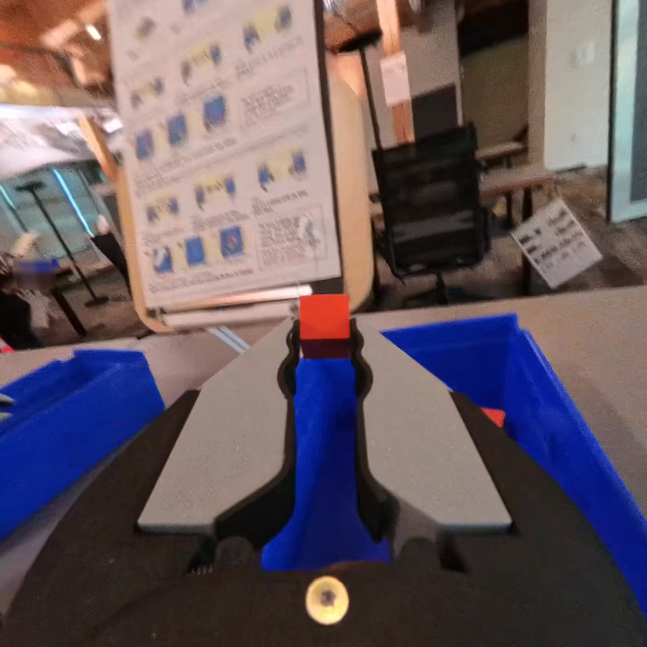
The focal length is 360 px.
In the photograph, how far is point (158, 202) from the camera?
463 mm

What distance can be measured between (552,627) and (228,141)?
1.498 feet

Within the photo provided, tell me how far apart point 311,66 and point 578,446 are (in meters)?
0.388

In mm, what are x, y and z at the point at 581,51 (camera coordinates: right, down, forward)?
(3560, -3699, 5265)

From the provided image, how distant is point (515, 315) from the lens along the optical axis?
33.7cm

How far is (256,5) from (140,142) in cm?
20.2

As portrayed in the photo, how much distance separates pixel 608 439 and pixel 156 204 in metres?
0.546

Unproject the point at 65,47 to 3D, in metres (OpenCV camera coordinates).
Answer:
(-3.327, -3.517, 4.992)

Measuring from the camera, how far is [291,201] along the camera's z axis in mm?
381

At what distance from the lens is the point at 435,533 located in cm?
5.9

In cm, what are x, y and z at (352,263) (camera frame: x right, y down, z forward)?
(2.9, -5.6, 35.8)

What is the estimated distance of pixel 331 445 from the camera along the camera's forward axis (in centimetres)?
38.1

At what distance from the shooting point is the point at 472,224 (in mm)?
1835

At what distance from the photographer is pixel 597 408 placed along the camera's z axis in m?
0.336

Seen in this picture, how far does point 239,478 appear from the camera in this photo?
0.069 m

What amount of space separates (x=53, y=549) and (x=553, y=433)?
267mm

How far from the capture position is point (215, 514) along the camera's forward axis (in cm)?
6.2
